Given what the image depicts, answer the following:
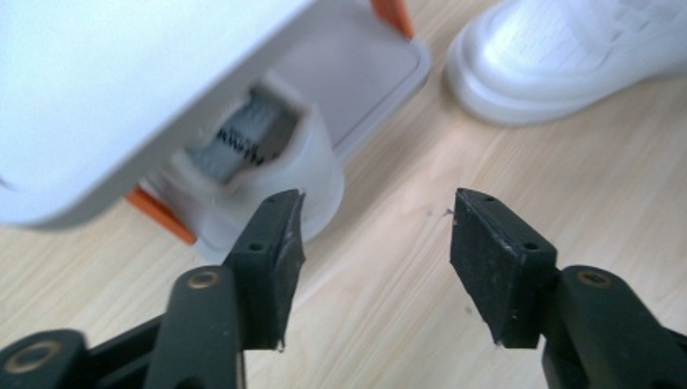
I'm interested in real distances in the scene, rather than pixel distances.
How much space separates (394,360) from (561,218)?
168 mm

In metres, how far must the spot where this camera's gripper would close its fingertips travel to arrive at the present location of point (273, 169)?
0.068

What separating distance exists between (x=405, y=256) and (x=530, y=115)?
0.147 meters

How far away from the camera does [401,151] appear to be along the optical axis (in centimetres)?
28.4

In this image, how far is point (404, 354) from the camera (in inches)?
9.66

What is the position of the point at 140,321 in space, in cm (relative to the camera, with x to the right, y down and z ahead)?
(-14.4, 9.0, 24.8)

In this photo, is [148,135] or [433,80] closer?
[148,135]

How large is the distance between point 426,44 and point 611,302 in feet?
0.965

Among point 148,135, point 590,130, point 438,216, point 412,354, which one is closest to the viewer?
point 148,135

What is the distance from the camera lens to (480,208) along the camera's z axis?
0.091 m

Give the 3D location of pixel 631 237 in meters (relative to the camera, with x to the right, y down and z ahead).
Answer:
(0.221, 0.033, 0.268)

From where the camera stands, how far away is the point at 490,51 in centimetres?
24.3

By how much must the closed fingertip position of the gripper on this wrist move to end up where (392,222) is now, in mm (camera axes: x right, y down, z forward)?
(28, 14, 155)

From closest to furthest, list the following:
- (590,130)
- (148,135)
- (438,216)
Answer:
(148,135) < (438,216) < (590,130)

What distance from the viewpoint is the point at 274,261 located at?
0.071 m

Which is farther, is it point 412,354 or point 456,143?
point 456,143

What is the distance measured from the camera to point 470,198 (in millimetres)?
97

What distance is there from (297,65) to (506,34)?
15.9cm

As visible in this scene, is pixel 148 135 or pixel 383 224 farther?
pixel 383 224

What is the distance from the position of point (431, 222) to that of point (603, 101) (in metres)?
0.188

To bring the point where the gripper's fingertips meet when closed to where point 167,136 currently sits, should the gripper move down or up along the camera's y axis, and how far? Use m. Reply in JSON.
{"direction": "up", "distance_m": 0.027}

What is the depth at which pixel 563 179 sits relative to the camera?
0.280 m

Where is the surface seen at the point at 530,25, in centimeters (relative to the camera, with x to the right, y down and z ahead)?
(13.1, -11.9, 24.4)

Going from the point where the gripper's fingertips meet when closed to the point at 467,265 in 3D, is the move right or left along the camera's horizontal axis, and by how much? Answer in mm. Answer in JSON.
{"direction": "right", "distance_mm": 24}

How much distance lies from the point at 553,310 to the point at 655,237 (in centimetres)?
27.8

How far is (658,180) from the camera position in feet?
0.918

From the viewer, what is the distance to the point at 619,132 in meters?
0.291
